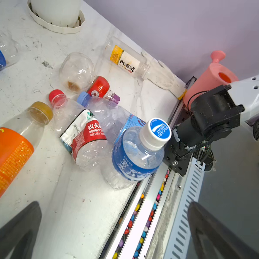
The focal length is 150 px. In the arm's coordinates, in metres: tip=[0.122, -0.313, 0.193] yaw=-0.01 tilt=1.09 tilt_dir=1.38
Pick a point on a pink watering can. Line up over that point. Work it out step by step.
Pink watering can: at (210, 76)
Spot straight below the gripper: (78, 224)
Gap right in the picture ≈ 0.300 m
Gap up in the picture ≈ 0.319 m
Picture right, in the arm's axes = (cos(yaw), sin(yaw)) = (cos(-0.01), sin(-0.01)) = (1.000, -0.010)
Picture up, in the arm's axes = (-sin(yaw), cos(yaw)) = (0.010, 1.000)
Move = gap right * picture right + gap up * picture up = 0.300 * (1.000, -0.010) + 0.319 * (0.010, 1.000) = (0.303, 0.316) m
New position = tip + move = (0.122, -0.313) + (0.303, 0.316) = (0.425, 0.003) m
Distance to move = sqrt(0.303^2 + 0.316^2) = 0.438 m
Lined up before moving (within 0.02 m)? 0.438 >= 0.02, so no
